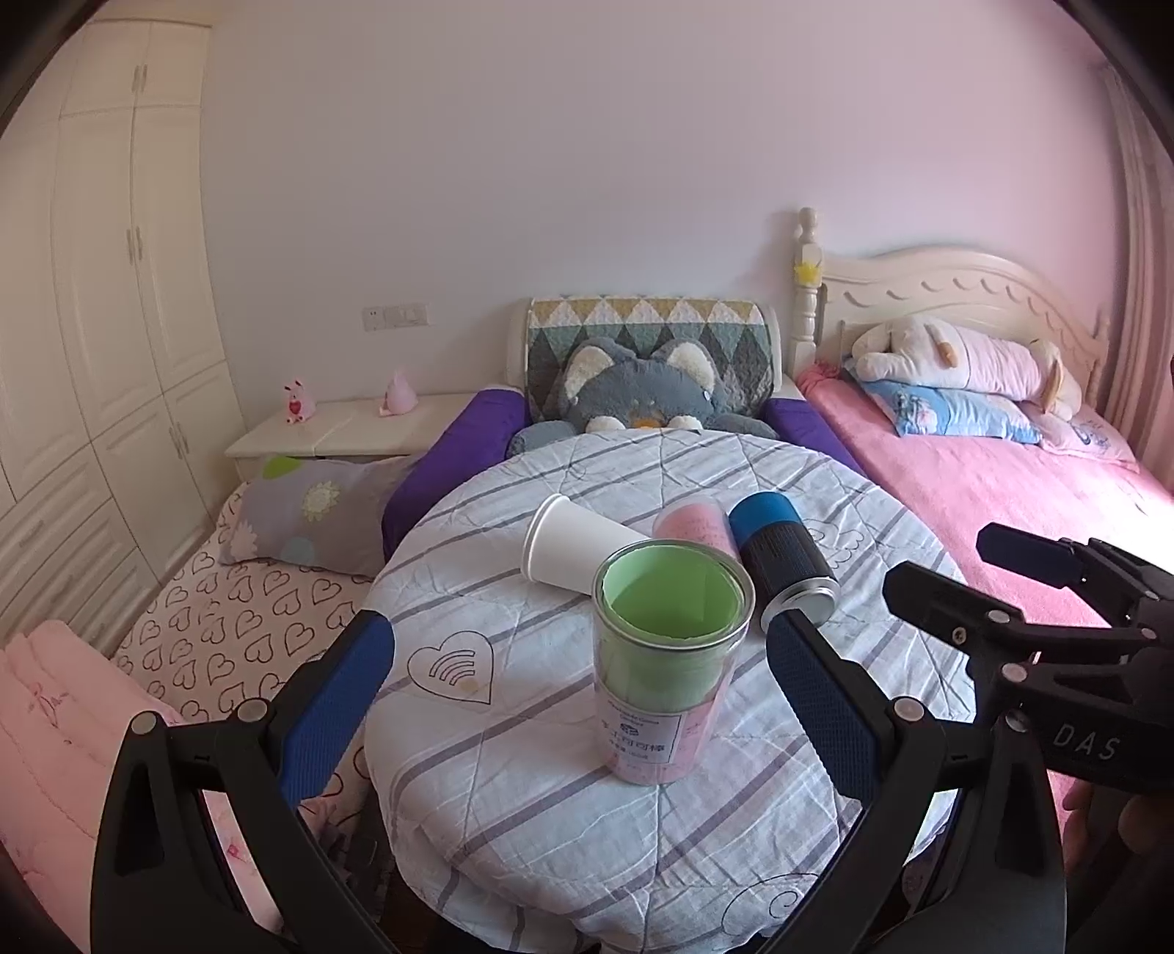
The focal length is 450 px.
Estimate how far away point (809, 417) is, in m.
0.98
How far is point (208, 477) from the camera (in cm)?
144.9
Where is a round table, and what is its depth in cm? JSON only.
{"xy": [513, 793], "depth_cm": 21.4}
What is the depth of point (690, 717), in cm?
17.8
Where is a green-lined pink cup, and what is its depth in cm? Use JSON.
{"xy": [664, 665], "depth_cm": 16.0}
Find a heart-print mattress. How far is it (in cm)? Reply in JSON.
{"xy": [219, 624], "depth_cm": 83.1}
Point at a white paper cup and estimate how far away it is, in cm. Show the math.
Pixel: (575, 551)
Opposite edges: (560, 588), (597, 513)
Size in the image = √((597 − 560)² + (588 − 513)²) = 84 px
Physical size ≈ 6.4 cm
Depth = focal length × physical size / size in the image = 450 × 6.4 / 84 = 34.3 cm
